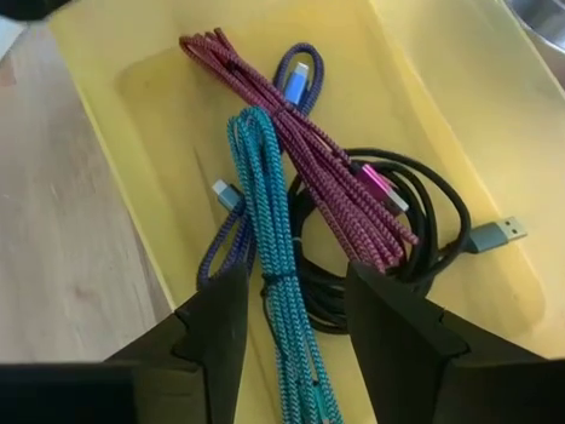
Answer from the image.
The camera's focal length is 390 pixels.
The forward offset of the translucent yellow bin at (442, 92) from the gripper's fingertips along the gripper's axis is 14.8 centimetres.
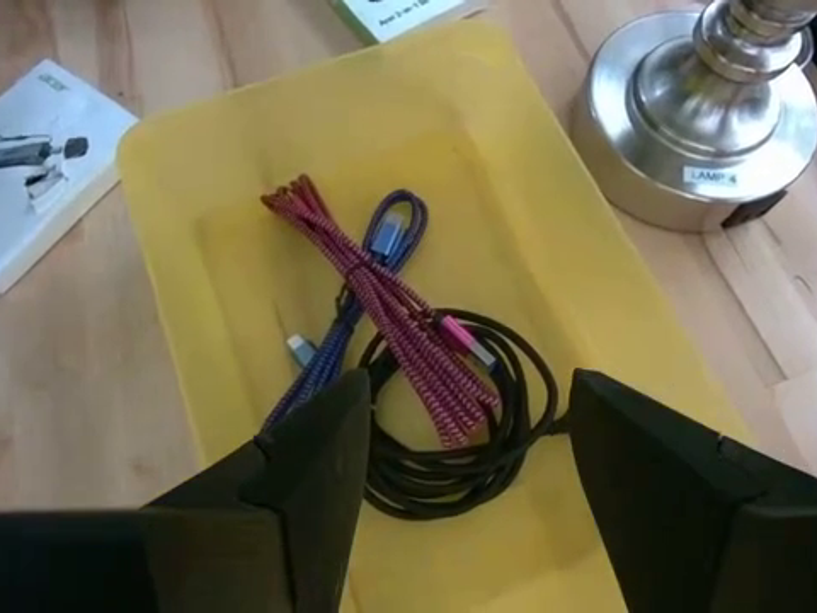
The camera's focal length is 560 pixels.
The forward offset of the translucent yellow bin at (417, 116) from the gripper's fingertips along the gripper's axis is 23.9 centimetres.
